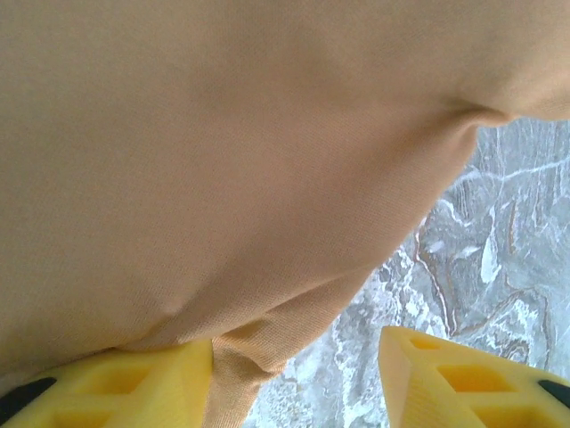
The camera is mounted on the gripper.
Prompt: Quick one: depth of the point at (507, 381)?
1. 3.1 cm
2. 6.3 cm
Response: 2

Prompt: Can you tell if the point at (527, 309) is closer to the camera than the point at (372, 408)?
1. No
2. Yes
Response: 1

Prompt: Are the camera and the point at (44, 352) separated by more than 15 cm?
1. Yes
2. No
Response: 2

